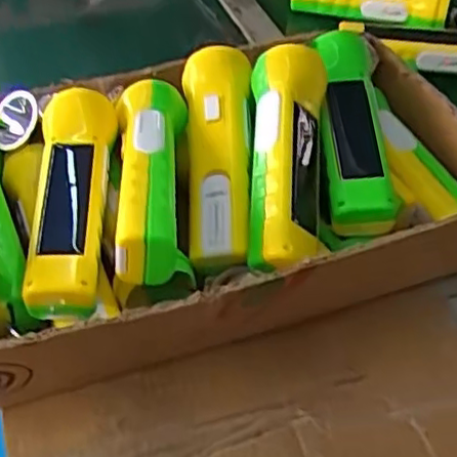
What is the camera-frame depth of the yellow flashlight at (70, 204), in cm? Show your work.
Edge pixels: (72, 86), (69, 321)
Real size across the line of sight ≈ 15.1 cm
Size in the image = √((72 − 69)² + (321 − 86)²) = 235 px
Focal length ≈ 710 px
Distance = focal length × real size ÷ size in the image = 710 × 15.1 ÷ 235 = 45.6 cm
